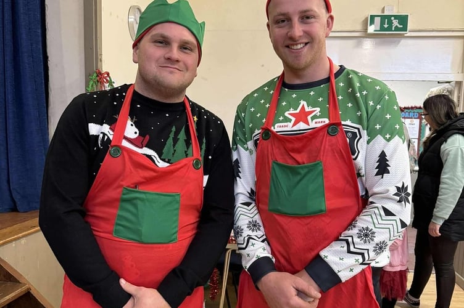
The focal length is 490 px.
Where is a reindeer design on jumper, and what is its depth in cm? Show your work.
Position in the image: (127, 140)
Opposite edges: (89, 123), (169, 164)
Apparent size = √((169 - 89)² + (164 - 123)²) = 90 px
Actual size ≈ 24.9 cm
Depth = focal length × actual size / apparent size = 490 × 24.9 / 90 = 135.6 cm
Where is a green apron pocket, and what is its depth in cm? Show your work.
Position in the image: (147, 217)
Opposite edges: (116, 216), (178, 217)
Apparent size = √((178 - 116)² + (217 - 216)²) = 62 px
Actual size ≈ 16.7 cm
Depth = focal length × actual size / apparent size = 490 × 16.7 / 62 = 132.0 cm
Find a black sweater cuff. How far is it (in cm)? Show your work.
Position in the image: (323, 274)
Opposite edges: (311, 261), (334, 286)
Apparent size = √((334 - 311)² + (286 - 261)²) = 34 px
Actual size ≈ 8.9 cm
Depth = focal length × actual size / apparent size = 490 × 8.9 / 34 = 128.3 cm
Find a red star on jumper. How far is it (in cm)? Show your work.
Position in the image: (302, 114)
Opposite edges: (289, 117), (318, 108)
Apparent size = √((318 - 289)² + (117 - 108)²) = 30 px
Actual size ≈ 8.7 cm
Depth = focal length × actual size / apparent size = 490 × 8.7 / 30 = 142.1 cm
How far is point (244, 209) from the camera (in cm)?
144.4
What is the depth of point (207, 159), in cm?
144.0
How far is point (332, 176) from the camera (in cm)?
133.0
